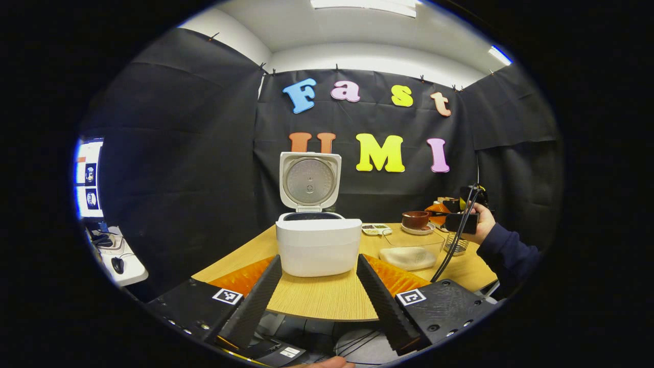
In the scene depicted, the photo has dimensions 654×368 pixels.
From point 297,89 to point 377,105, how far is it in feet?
2.071

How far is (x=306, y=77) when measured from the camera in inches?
40.69

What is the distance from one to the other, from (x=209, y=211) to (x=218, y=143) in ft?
1.467

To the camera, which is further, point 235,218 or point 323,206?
point 235,218

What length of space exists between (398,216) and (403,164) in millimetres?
415

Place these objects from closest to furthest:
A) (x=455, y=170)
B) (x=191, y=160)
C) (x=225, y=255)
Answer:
(x=191, y=160), (x=225, y=255), (x=455, y=170)

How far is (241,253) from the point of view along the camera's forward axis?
0.494 metres

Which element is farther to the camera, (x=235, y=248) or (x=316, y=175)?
(x=235, y=248)

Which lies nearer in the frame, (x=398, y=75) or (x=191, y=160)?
(x=191, y=160)

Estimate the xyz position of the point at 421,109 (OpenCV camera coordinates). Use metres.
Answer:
(0.727, -0.686, 0.957)

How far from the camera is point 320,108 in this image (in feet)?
3.428

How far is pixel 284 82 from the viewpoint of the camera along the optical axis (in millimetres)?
1034

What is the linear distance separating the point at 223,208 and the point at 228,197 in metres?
0.088

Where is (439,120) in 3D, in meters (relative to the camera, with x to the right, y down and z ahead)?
(0.860, -0.581, 0.924)

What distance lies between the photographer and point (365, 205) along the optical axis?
104.8 centimetres

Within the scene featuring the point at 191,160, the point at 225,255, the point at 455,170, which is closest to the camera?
the point at 191,160

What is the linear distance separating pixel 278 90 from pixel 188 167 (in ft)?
3.080

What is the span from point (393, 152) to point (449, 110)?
68.2 cm

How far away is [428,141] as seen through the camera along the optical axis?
965 millimetres

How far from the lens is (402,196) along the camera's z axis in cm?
103.2

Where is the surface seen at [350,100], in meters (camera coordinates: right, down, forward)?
(0.170, -0.728, 1.029)

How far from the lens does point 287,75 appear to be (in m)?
1.030

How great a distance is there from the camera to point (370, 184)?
1044 mm
